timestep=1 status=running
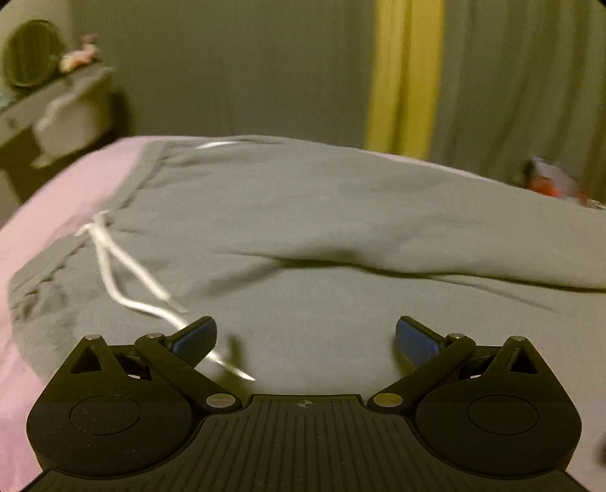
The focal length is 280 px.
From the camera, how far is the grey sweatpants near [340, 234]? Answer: 20.4 cm
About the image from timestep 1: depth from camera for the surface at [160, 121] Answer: 138.1 cm
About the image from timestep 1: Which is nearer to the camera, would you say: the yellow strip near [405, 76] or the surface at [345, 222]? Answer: The surface at [345, 222]
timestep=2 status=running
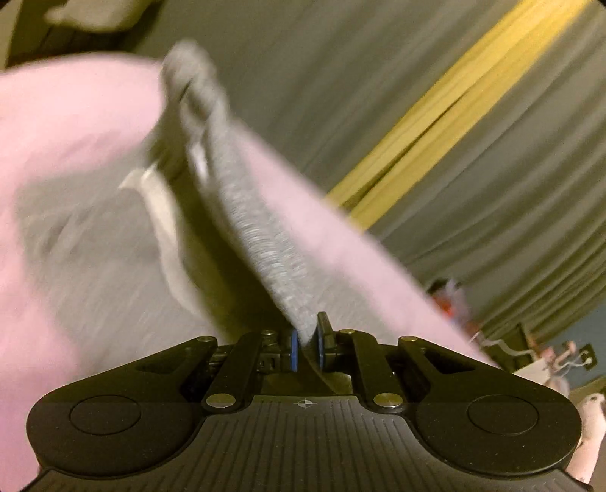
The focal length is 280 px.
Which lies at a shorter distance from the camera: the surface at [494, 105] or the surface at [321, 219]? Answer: The surface at [321, 219]
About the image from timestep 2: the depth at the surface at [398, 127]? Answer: 106.5 cm
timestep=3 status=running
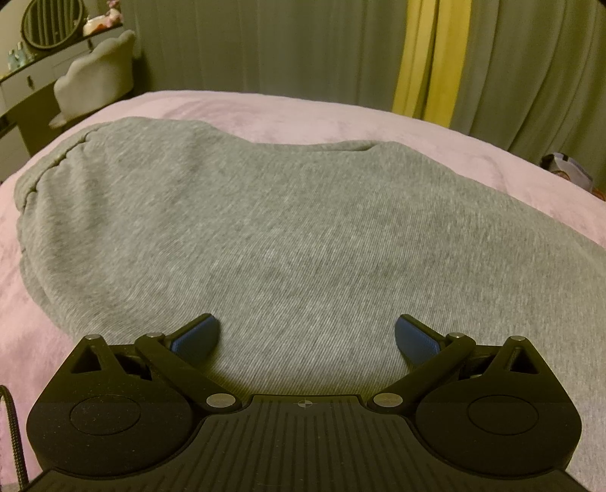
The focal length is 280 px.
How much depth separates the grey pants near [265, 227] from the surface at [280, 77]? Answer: 91.9 cm
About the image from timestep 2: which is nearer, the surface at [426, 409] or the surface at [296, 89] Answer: The surface at [426, 409]
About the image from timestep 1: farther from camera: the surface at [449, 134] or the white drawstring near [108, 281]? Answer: The surface at [449, 134]
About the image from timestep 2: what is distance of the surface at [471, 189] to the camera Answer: 111.7 cm
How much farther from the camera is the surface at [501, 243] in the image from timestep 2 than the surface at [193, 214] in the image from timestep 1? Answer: 95.5 cm
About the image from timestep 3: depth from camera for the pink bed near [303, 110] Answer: 40.8 cm
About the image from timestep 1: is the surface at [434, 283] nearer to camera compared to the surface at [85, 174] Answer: Yes
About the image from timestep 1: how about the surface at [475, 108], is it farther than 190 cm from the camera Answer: No
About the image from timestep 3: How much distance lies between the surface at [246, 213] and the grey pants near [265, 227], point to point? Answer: 1.9 cm
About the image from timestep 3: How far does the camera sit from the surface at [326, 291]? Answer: 15.4 cm
